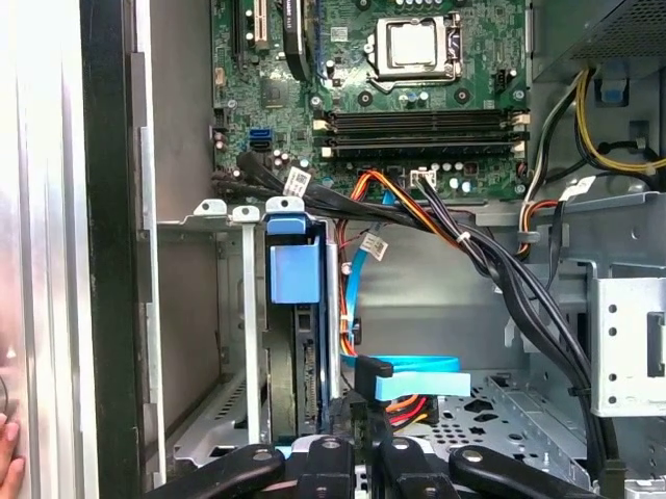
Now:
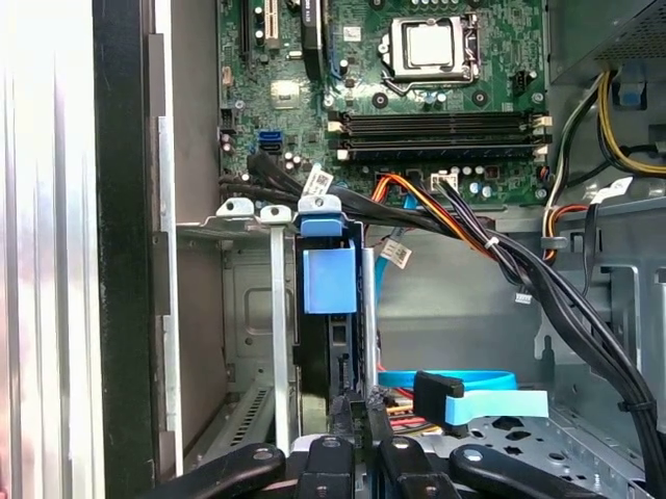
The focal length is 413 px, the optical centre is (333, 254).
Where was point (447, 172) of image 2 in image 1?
[427, 168]
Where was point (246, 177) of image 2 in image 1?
[237, 173]
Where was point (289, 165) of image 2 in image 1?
[278, 162]
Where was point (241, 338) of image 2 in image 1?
[235, 323]
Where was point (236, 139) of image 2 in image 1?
[229, 137]
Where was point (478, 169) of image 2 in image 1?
[457, 166]
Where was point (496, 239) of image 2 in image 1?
[468, 234]
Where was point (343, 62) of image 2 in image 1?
[330, 63]
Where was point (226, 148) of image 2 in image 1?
[218, 145]
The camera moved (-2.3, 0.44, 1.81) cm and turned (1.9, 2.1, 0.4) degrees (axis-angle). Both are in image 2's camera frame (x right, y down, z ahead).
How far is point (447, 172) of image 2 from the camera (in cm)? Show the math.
In image 1: (427, 168)
Lens distortion: small
Corrected for the turn = (427, 168) rotated by (-1.9, -2.1, -0.4) degrees = (410, 182)
Parallax in x = 410 - 447 = -37 px
Pixels from centre = 410 - 333 = 77 px
Depth = (focal length · move right - pixels from centre · move ahead) / parallax = (413 · (-2.3) - 77 · 1.81) / (-37) = (-949.9 - 139.37) / (-37) = -1089.27 / (-37) = 29.4 cm
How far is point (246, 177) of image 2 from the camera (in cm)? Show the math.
In image 1: (237, 173)
Lens distortion: small
Corrected for the turn = (237, 173) rotated by (-1.9, -2.1, -0.4) degrees = (221, 187)
Parallax in x = 221 - 246 = -25 px
Pixels from centre = 221 - 333 = -112 px
Depth = (focal length · move right - pixels from centre · move ahead) / parallax = (413 · (-2.3) - (-112) · 1.81) / (-25) = (-949.9 - (-202.72)) / (-25) = -747.18 / (-25) = 29.9 cm
